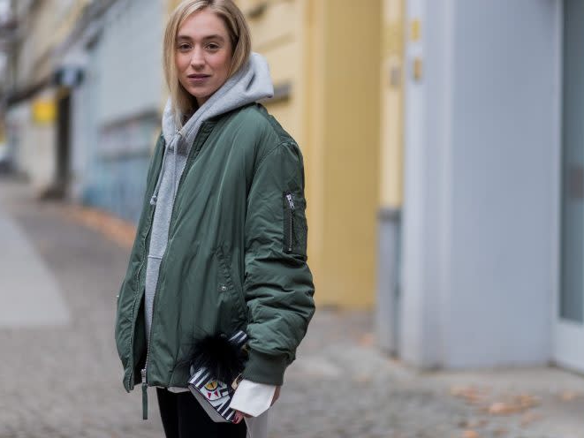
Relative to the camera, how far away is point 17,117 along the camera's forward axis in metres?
58.6

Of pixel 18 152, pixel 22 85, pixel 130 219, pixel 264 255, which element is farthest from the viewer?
pixel 18 152

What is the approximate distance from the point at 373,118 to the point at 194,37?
303 inches

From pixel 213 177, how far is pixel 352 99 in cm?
771

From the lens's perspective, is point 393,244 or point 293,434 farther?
point 393,244

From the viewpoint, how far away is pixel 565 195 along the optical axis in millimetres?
7422

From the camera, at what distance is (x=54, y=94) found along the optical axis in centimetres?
3511

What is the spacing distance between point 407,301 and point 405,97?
1357 mm

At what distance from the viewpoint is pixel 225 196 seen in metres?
2.75

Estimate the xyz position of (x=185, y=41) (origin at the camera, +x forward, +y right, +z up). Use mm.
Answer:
(2922, -271, 449)

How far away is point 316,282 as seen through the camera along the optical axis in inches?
409

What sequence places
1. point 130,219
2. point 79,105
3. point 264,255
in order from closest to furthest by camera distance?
point 264,255 → point 130,219 → point 79,105

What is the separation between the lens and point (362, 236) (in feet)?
34.7

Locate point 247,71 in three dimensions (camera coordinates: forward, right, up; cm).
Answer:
(293, -11, 38)

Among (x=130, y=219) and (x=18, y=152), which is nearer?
(x=130, y=219)

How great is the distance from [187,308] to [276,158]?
419 mm

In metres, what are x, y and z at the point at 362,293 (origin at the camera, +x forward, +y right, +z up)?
(10.51, 0.64, -0.68)

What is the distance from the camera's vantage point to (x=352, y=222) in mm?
10519

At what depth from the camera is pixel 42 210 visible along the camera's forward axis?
1044 inches

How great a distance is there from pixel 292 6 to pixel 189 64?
818 cm

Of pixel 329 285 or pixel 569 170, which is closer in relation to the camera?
pixel 569 170

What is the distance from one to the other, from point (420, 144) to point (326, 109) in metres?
3.01

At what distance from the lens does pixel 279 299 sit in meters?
2.69
